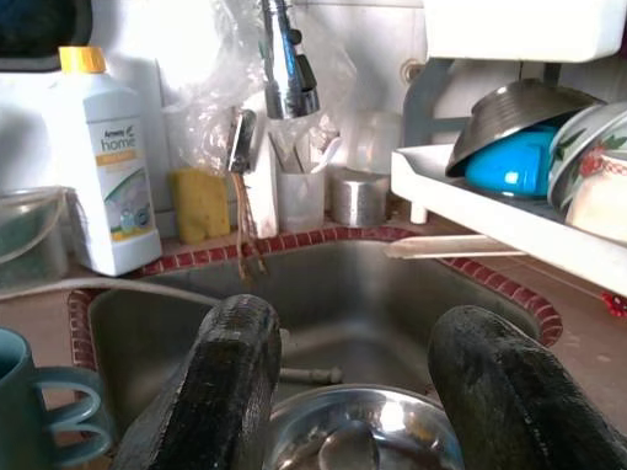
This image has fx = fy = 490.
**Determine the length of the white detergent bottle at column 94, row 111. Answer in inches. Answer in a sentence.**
It's about 9.0 inches long.

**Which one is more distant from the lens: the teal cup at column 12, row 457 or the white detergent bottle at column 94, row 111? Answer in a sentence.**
It's the white detergent bottle.

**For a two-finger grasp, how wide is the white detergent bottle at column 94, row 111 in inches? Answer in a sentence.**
I'd estimate 3.5 inches.

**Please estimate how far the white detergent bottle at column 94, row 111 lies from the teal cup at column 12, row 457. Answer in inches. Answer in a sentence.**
I'd say 14.3 inches.

